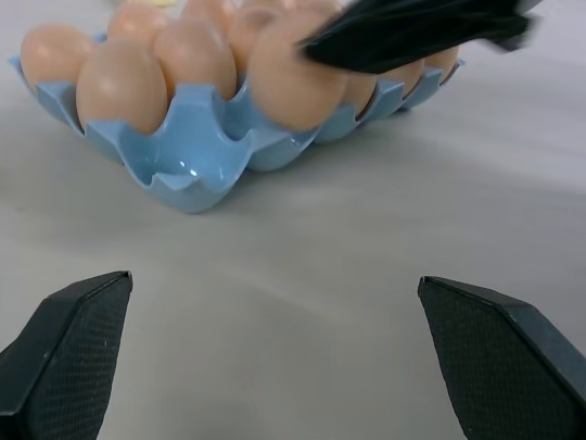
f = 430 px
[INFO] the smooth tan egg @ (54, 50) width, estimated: 0.03 m
